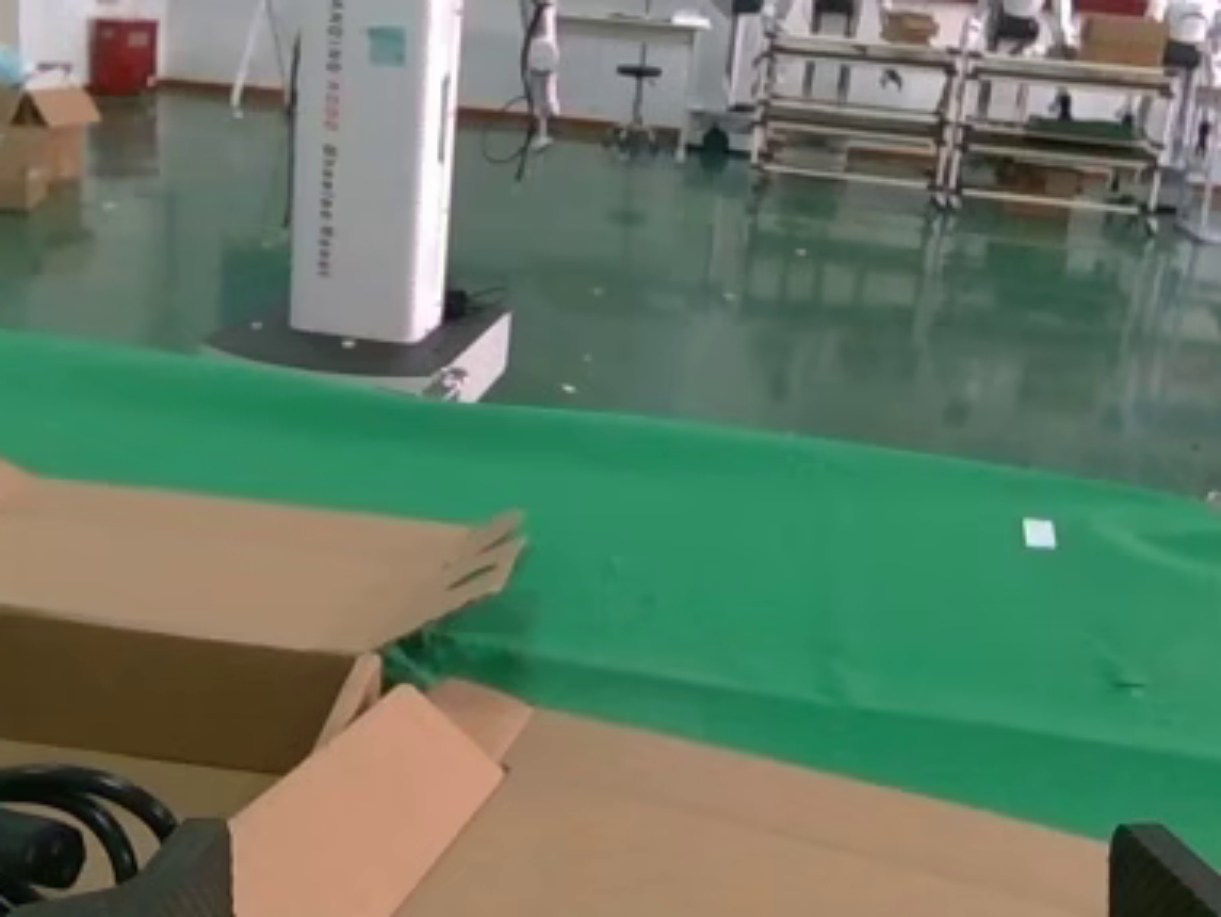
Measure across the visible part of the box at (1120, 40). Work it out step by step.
True size ≈ 35.2 cm
Opposite edges: (1086, 36), (1165, 46)
Size in the image = √((1165 - 1086)² + (46 - 36)²) = 80 px
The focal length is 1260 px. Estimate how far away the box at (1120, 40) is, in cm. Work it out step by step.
Distance = focal length · true size / size in the image = 1260 · 35.2 / 80 = 554.4 cm
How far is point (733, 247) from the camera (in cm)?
490.6
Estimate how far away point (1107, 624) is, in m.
0.60
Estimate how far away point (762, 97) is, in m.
6.19
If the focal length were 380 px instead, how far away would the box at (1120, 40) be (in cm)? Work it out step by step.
Distance = focal length · true size / size in the image = 380 · 35.2 / 80 = 167.2 cm
